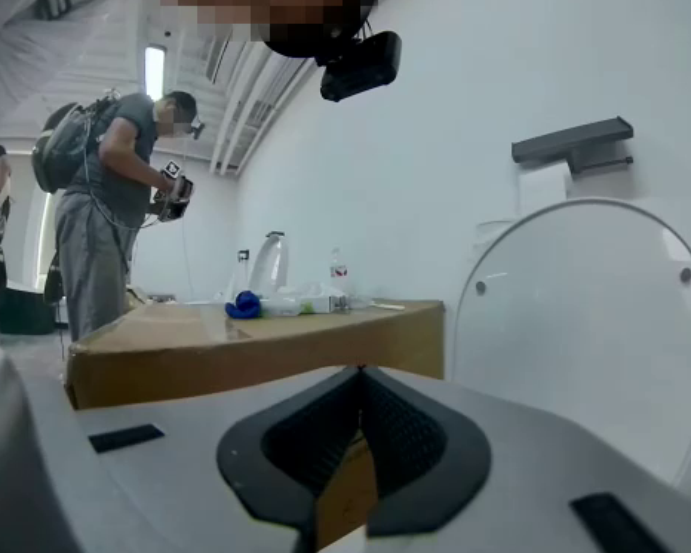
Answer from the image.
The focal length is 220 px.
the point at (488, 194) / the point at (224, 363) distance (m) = 0.695
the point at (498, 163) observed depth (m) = 0.484
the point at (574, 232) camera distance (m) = 0.199
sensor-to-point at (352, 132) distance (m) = 0.950
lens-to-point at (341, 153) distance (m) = 1.015
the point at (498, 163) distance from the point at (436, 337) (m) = 0.531
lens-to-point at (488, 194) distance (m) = 0.520
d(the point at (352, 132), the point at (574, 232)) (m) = 1.019
